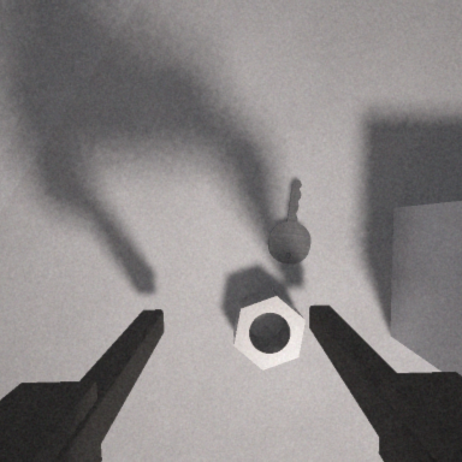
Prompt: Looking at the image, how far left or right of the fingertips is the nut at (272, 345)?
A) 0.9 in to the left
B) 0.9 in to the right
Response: B

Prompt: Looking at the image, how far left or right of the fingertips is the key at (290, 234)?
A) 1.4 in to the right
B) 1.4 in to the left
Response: A

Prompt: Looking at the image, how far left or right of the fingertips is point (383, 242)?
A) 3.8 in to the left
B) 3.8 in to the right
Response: B

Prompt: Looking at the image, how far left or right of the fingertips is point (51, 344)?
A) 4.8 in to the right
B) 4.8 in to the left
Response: B

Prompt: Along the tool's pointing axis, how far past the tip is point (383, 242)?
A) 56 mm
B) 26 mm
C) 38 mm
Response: B

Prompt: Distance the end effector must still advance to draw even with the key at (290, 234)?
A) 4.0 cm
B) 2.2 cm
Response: B

